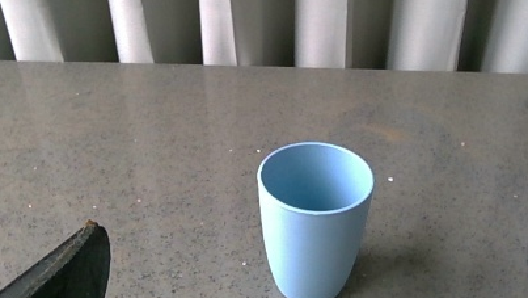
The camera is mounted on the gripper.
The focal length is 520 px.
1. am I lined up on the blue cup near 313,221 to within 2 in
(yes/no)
no
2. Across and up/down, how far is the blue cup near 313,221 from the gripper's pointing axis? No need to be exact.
2 cm right / 14 cm down
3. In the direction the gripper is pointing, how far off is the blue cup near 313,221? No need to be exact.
about 17 cm
